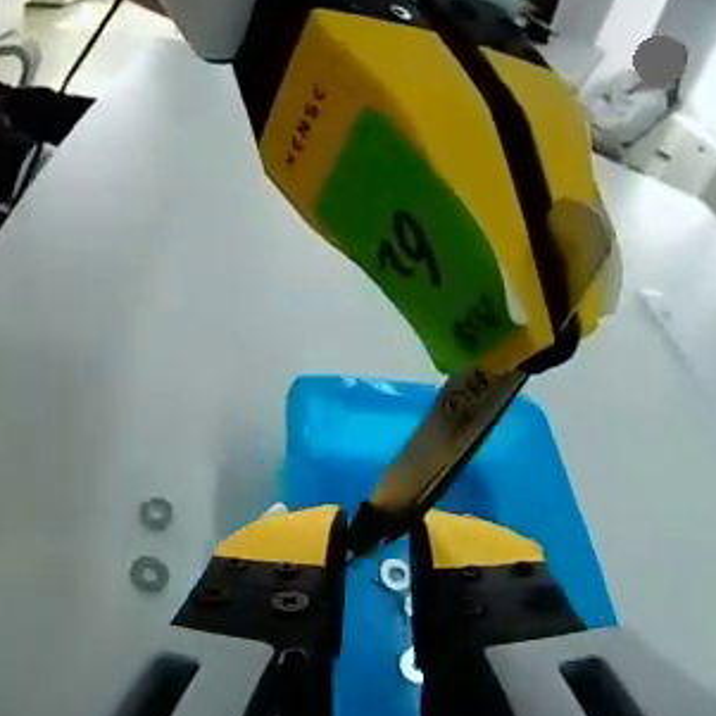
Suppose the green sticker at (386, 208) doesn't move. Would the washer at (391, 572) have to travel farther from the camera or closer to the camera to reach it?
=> Closer
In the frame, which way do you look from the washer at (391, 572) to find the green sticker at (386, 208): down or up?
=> Up
